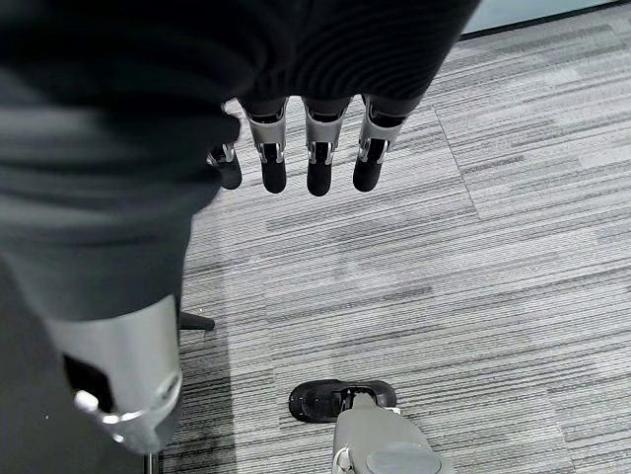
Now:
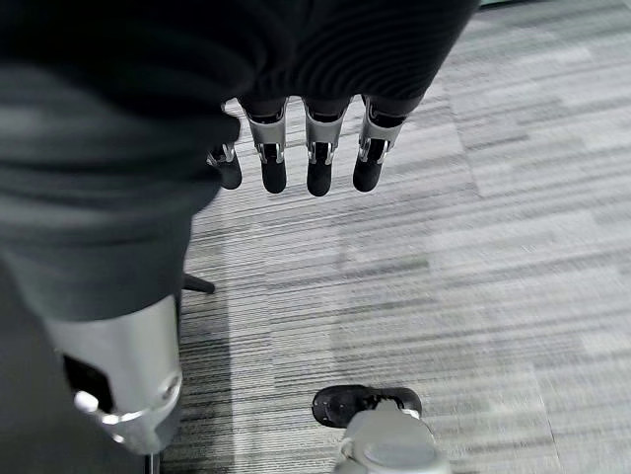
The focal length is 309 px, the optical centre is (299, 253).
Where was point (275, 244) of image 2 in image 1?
[275, 275]
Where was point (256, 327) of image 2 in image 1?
[258, 364]
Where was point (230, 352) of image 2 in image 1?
[231, 392]
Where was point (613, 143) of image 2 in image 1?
[608, 160]
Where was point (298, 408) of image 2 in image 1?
[305, 450]
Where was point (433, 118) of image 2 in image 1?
[427, 144]
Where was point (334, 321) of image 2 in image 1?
[339, 354]
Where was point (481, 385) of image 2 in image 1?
[495, 414]
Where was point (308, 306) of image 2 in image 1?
[311, 339]
